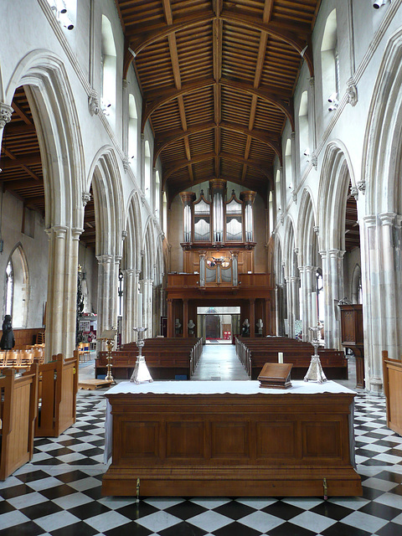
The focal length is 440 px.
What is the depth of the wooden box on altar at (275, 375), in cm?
385.4
